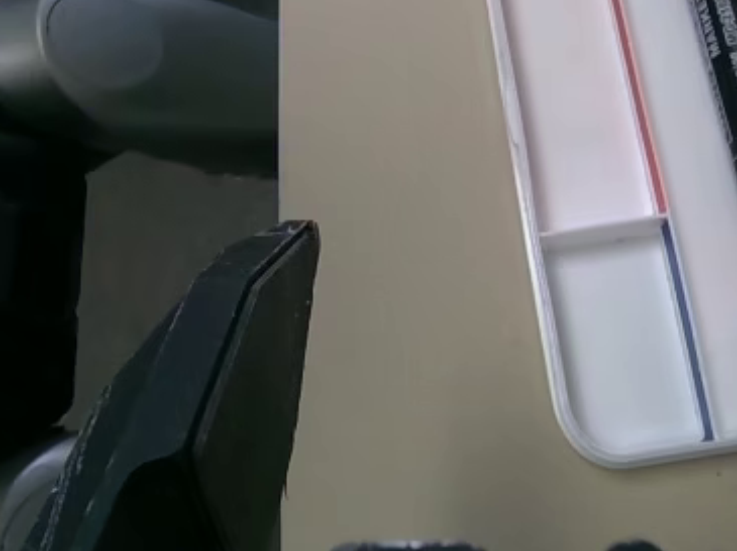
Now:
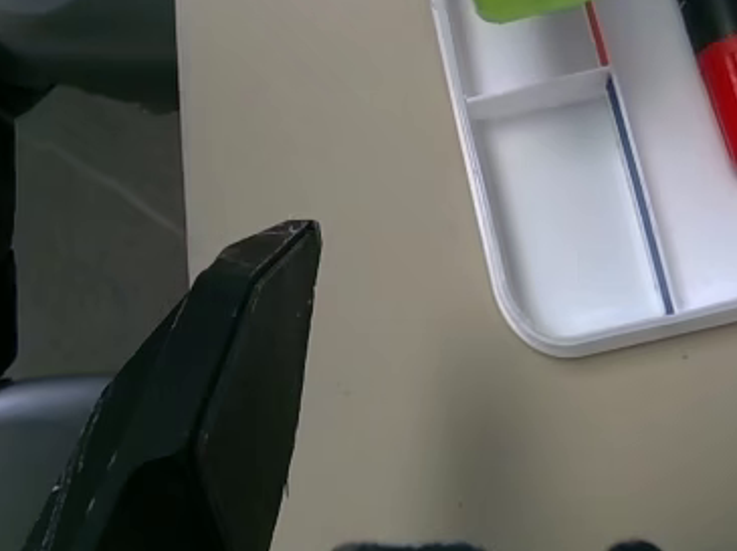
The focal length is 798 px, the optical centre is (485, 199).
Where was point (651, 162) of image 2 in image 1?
[699, 301]
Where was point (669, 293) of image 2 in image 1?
[709, 420]
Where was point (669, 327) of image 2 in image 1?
[708, 450]
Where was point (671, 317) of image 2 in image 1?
[711, 442]
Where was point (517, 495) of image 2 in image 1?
out of view
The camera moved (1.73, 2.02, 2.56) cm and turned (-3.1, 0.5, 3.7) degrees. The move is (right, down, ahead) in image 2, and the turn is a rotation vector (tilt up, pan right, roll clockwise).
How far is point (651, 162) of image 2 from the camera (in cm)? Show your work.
Same point in image 1: (699, 301)
Lens distortion: small
Corrected for the turn = (699, 301) rotated by (3.1, -0.5, -3.7) degrees = (695, 244)
Parallax in y = 244 − 162 = 82 px
Pixels from centre = 244 − 199 = 45 px
Depth = (focal length × move down − pixels from centre × move ahead) / parallax = (798 × 2.02 − 45 × 2.56) / 82 = (1611.96 − 115.2) / 82 = 1496.76 / 82 = 18.3 cm
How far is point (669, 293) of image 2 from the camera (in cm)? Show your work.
Same point in image 1: (709, 420)
Lens distortion: small
Corrected for the turn = (709, 420) rotated by (3.1, -0.5, -3.7) degrees = (711, 359)
Parallax in y = 359 − 293 = 66 px
Pixels from centre = 359 − 199 = 160 px
Depth = (focal length × move down − pixels from centre × move ahead) / parallax = (798 × 2.02 − 160 × 2.56) / 66 = (1611.96 − 409.6) / 66 = 1202.36 / 66 = 18.2 cm
